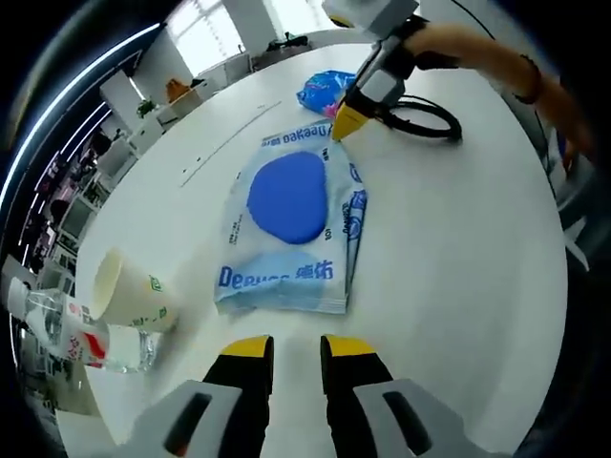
<question>Depth of the spot at (349, 255) from the viewer in inches?</question>
<answer>6.1 inches</answer>
<question>Give the depth of the spot at (263, 121) relative to the camera. Use inches.</question>
<answer>13.2 inches</answer>
<question>4 inches: is the spot at (413, 164) farther than that from the camera?</question>
<answer>yes</answer>
<question>Give the 3D distance separating the spot at (263, 121) and the spot at (449, 123). Use inches.</question>
<answer>13.0 inches</answer>
